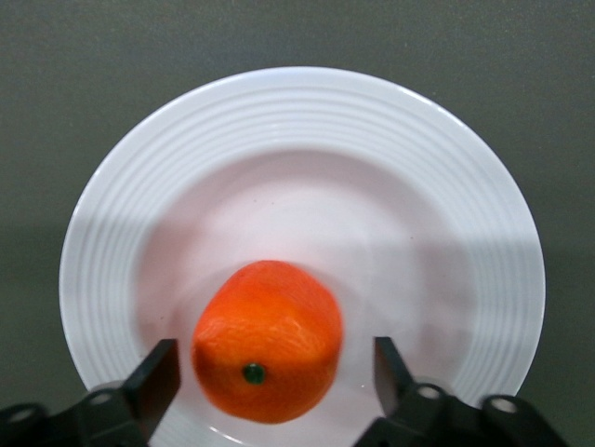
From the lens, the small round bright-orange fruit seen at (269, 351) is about 5.3in away.
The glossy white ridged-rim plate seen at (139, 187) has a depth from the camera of 6.1in.
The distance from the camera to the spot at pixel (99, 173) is 5.9in.
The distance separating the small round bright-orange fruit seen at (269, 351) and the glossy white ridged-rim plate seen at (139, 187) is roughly 3.5in.
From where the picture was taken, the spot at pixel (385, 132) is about 5.9in away.
